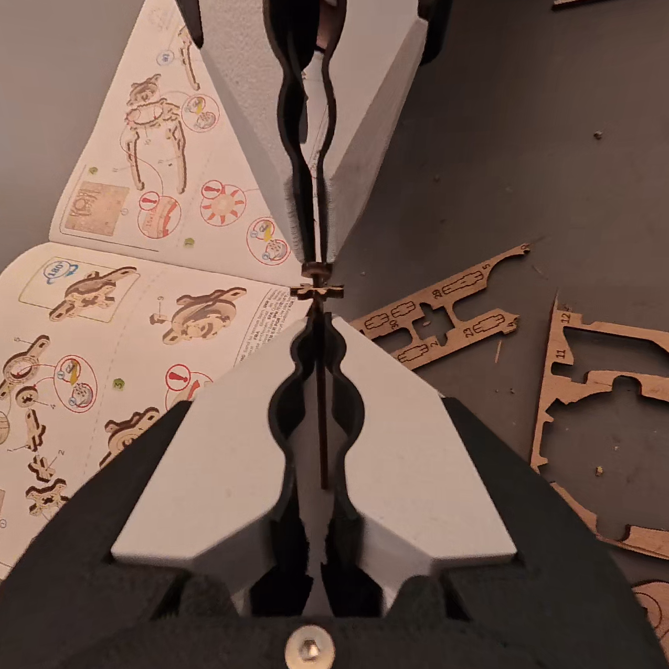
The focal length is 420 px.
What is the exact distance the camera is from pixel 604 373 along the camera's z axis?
0.152 meters

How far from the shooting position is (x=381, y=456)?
80 mm

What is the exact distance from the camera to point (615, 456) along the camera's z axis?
0.488ft

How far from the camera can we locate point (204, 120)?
21.6 centimetres

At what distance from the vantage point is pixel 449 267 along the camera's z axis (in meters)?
0.178

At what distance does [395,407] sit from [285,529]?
35 millimetres

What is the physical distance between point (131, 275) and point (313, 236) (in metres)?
0.100

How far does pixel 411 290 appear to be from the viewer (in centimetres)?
17.7

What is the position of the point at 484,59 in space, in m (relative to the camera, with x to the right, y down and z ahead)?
(0.068, -0.125, 0.203)

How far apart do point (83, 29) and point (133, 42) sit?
37mm

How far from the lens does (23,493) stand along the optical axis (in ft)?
0.552

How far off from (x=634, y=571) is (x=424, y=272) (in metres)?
0.127

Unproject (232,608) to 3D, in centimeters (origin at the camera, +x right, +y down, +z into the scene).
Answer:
(-1.4, 3.8, 5.5)

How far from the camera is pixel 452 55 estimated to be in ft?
0.675

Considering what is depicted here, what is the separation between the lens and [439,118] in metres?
0.198

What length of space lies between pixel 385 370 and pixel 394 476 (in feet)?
0.109

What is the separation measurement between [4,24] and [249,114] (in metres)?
0.256

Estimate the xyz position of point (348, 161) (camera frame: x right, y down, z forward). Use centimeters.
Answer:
(0.4, -4.7, 11.8)
